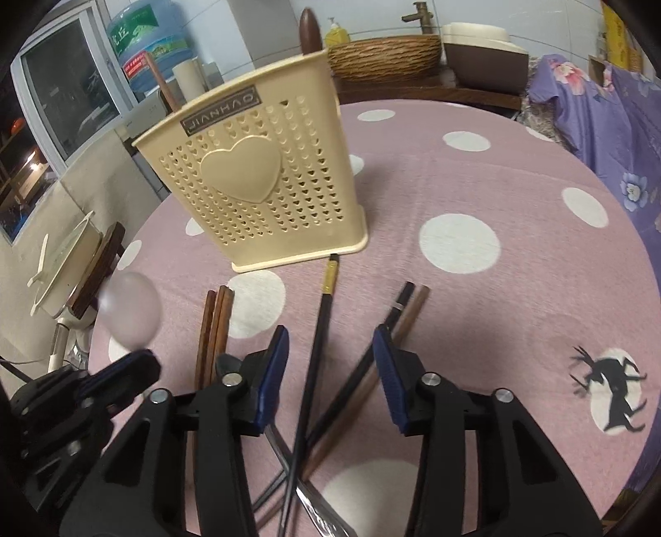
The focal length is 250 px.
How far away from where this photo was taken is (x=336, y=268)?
201 millimetres

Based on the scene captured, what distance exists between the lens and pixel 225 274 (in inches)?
9.33

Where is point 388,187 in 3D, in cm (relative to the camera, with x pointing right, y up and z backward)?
(6.1, 8.4, -25.5)

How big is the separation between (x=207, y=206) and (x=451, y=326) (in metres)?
0.193

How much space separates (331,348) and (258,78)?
16.9cm

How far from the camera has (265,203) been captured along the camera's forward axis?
172 mm

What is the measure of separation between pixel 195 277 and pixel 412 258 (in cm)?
21.9

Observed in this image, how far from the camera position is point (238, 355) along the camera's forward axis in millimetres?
178

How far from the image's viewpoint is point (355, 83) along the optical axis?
2.043 feet

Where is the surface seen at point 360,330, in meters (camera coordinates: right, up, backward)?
(0.020, -0.043, -0.167)

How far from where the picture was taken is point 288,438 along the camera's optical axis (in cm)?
13.1

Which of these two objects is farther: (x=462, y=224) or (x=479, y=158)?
(x=479, y=158)

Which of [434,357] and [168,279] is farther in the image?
[168,279]

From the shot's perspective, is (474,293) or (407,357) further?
(474,293)

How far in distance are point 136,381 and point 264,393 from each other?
76mm

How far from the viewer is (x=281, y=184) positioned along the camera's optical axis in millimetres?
160

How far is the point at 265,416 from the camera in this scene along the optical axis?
0.070m

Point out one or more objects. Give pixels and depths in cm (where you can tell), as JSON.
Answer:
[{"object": "pink dotted tablecloth", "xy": [474, 174], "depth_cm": 23.8}, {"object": "black chopstick", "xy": [318, 343], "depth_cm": 16.4}, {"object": "metal spoon handle", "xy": [318, 504]}]
